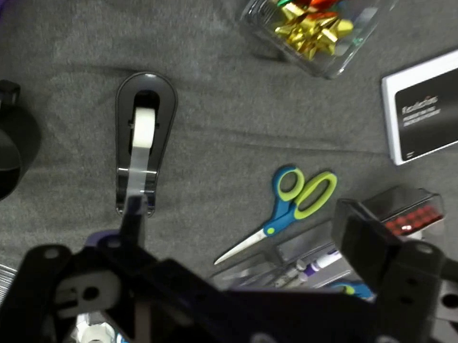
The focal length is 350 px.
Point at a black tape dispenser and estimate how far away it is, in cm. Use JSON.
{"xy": [147, 82], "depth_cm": 34.9}
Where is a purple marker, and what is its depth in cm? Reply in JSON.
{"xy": [324, 260], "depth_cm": 49.1}
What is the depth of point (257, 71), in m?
0.422
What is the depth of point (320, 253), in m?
0.523
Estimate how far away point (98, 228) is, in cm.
46.9
